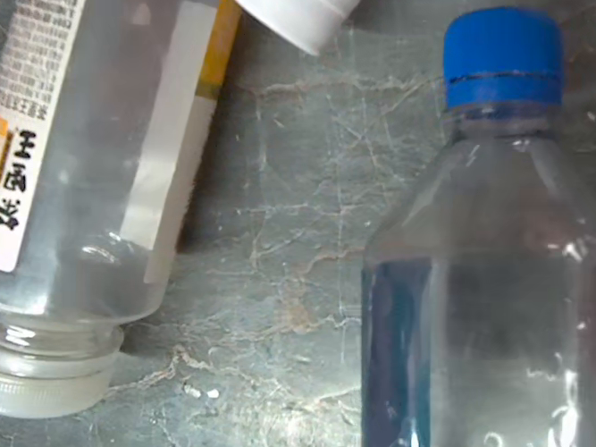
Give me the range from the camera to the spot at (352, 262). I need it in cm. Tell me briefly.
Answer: The spot at (352, 262) sits 19.9 cm from the camera.
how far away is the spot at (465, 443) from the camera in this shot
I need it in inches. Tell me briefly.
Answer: The camera sees the spot at (465, 443) at a depth of 4.7 in.
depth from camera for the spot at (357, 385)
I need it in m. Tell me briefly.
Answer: The spot at (357, 385) sits 0.199 m from the camera.
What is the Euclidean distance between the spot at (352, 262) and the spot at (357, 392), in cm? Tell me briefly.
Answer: The spot at (357, 392) lies at a distance from the spot at (352, 262) of about 3.8 cm.
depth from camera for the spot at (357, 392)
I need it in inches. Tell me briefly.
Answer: The distance between the lens and the spot at (357, 392) is 7.8 in.
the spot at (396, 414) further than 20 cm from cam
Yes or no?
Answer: no
